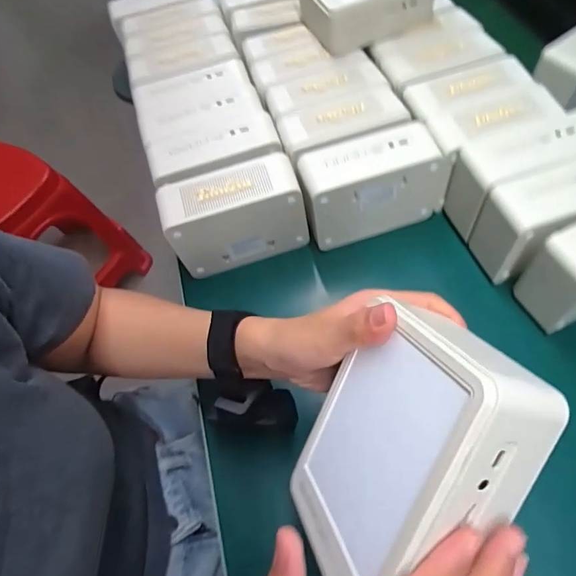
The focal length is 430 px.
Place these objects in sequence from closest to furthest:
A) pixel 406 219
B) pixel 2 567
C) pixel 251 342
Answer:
1. pixel 2 567
2. pixel 251 342
3. pixel 406 219

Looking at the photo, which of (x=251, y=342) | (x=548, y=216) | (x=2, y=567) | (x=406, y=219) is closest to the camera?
(x=2, y=567)

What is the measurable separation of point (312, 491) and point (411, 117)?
364mm

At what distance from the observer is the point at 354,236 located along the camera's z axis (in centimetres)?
47.9

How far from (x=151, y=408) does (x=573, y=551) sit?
1.495 ft

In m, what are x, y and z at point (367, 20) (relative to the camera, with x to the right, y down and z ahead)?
(0.092, -0.308, 0.475)

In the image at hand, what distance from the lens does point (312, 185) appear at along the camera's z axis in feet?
1.351

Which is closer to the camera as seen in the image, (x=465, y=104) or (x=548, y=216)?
(x=548, y=216)

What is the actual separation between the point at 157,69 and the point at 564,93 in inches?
19.40

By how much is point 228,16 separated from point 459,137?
365 mm

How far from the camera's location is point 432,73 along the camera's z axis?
0.460 m

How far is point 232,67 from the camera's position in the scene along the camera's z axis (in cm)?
51.6

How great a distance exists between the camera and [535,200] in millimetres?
366

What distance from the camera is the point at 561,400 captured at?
0.618 feet

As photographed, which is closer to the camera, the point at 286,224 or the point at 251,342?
the point at 251,342

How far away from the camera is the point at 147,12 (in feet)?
1.940

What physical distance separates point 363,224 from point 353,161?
0.078 m

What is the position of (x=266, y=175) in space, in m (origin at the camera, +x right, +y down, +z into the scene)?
(-0.020, -0.111, 0.422)

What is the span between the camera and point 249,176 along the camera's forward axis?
0.422 meters

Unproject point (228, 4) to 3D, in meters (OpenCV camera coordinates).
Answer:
(-0.081, -0.396, 0.589)

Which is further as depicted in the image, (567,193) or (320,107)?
(320,107)

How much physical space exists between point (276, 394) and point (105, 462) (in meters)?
0.124

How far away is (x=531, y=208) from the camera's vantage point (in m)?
0.364
